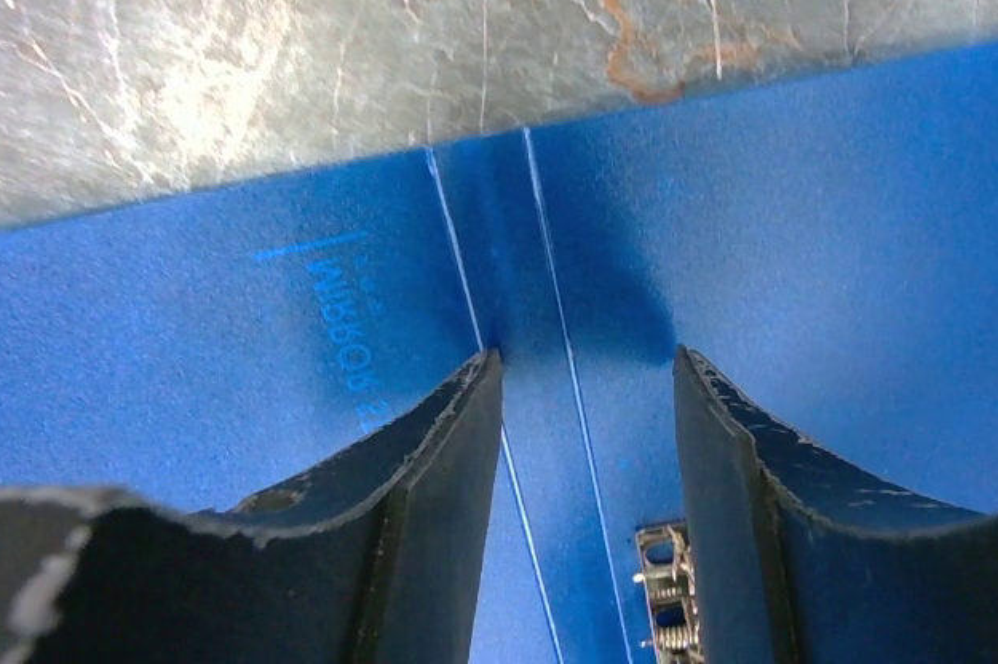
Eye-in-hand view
### Find the depth of the blue cover at (x=938, y=237). I need it in centimetres. Tell me briefly.
Approximately 15.9 centimeters.

### Would a move to the left bring the gripper in line with the blue cover at (x=938, y=237)? Answer yes or no.
No.

